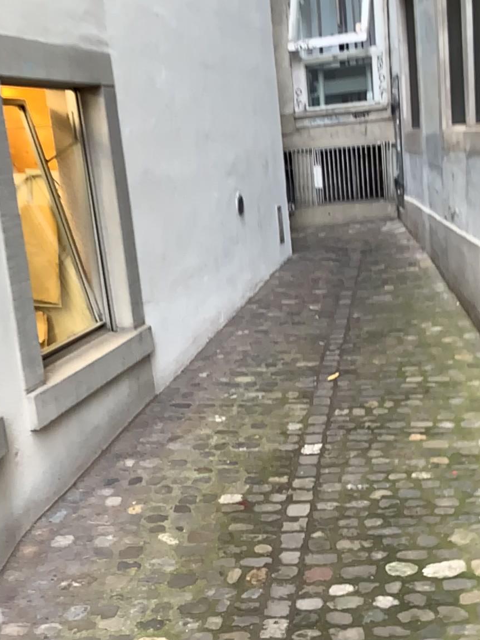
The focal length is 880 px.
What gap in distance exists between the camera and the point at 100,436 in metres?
3.91

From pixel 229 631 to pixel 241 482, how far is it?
0.95 m

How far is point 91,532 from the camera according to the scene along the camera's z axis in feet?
10.6

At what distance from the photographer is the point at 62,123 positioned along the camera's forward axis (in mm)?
4162

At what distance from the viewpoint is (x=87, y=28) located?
156 inches

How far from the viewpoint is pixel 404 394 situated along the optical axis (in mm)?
4207

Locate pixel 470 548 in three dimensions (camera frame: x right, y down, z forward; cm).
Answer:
(75, 74, 286)

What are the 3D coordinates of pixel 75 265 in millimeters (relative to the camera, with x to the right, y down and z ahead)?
(-788, -260, 4249)

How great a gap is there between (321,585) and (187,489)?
86cm

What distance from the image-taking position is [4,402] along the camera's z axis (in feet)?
10.1

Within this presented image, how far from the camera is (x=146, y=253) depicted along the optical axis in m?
4.55

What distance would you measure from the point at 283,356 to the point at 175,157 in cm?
127

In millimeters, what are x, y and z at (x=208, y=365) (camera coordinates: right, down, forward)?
(-171, 249, 4839)

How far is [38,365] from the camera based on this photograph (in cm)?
348

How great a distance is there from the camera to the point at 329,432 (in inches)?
153
